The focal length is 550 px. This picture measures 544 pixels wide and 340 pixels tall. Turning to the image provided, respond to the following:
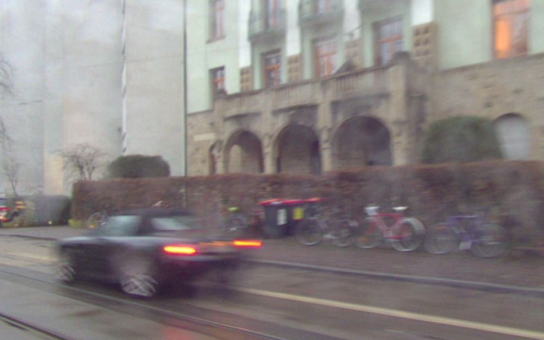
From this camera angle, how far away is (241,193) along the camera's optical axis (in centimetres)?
1656

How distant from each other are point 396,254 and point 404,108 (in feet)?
21.2

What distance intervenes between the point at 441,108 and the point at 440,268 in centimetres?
956

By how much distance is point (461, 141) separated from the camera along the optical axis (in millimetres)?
12313

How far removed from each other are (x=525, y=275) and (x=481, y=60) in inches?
407

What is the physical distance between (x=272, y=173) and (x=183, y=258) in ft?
47.2

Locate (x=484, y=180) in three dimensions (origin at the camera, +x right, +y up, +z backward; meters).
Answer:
(4.33, -0.20, -10.82)

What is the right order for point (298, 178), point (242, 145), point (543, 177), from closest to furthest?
1. point (543, 177)
2. point (298, 178)
3. point (242, 145)

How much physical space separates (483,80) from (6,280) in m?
14.0

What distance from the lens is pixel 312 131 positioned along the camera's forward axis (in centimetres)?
2183

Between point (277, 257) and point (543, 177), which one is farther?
point (543, 177)

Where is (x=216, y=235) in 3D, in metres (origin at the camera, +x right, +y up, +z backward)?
(-0.73, -0.85, -7.52)

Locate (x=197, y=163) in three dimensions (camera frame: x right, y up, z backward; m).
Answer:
(-3.71, 0.32, -28.42)

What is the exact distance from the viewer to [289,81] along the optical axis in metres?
22.8

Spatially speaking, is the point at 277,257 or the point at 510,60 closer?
the point at 277,257

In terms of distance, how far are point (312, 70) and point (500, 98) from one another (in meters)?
8.06

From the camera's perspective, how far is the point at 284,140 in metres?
23.0

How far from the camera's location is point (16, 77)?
5131 cm

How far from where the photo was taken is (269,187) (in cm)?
1754

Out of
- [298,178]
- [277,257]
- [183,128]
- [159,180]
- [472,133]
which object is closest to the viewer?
[277,257]

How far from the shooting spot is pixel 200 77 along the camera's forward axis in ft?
93.1

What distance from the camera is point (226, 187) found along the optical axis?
17.2 metres

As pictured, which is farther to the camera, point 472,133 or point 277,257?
point 472,133
